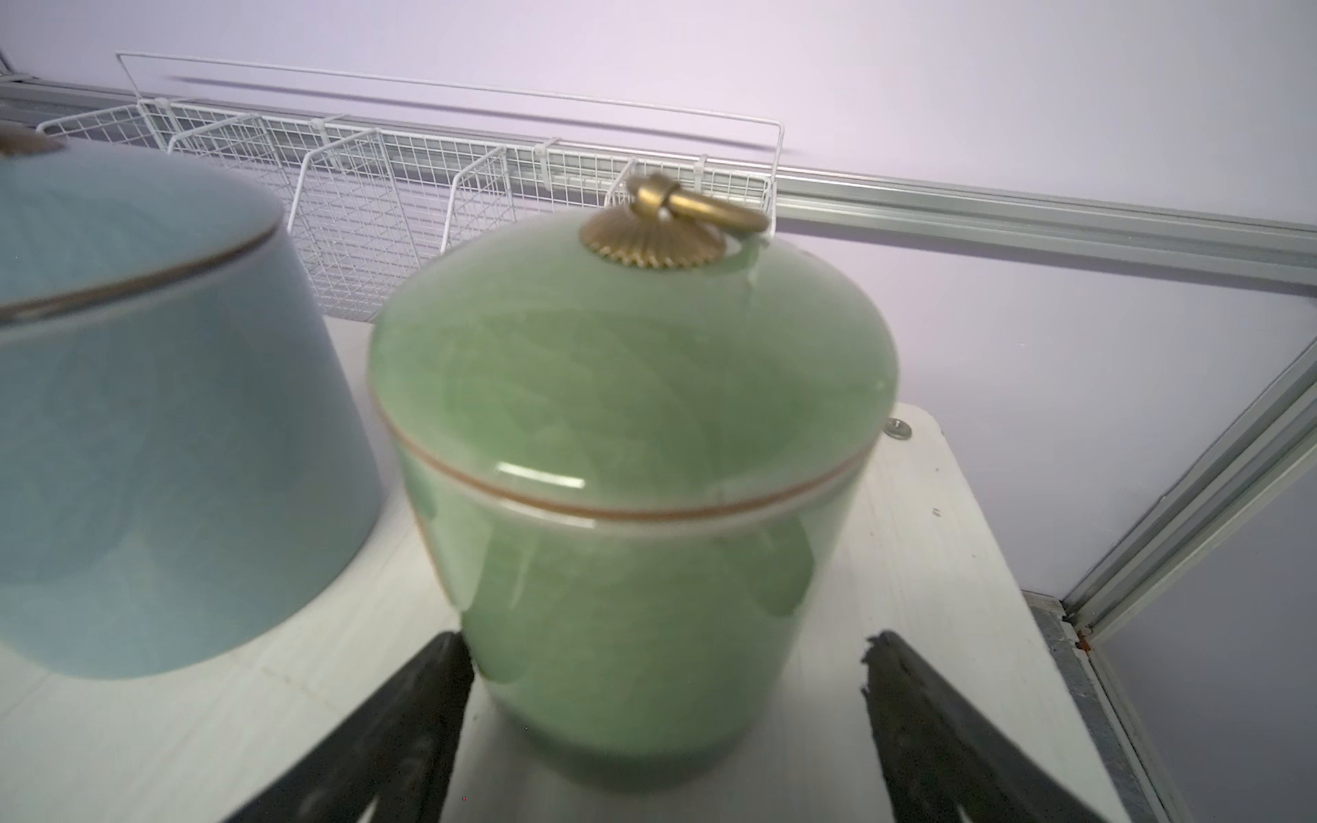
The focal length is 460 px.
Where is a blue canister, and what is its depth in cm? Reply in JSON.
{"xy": [143, 463], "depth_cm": 8.4}
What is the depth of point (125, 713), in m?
0.10
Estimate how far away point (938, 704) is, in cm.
7.3
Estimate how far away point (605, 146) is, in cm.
36.0
